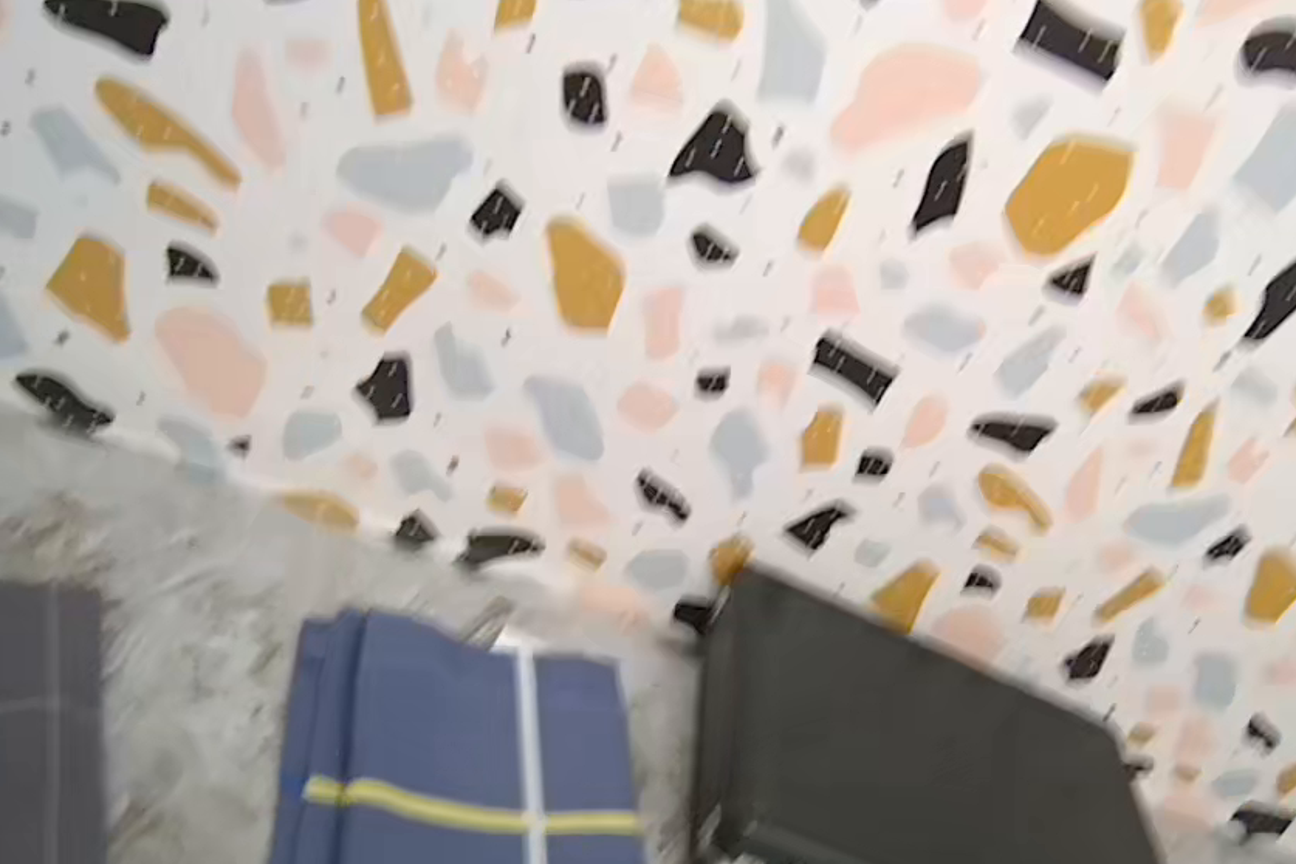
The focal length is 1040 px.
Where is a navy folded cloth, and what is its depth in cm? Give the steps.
Location: (466, 847)
Endpoints: (273, 826), (646, 843)
Size in pixels = √((646 − 273)² + (843 − 826)²) = 373 px
Real size ≈ 16.8 cm
Depth = focal length × real size ÷ size in pixels = 1040 × 16.8 ÷ 373 = 46.8 cm
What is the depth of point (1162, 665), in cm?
72.9
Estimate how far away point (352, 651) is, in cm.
51.2
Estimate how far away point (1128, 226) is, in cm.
53.6
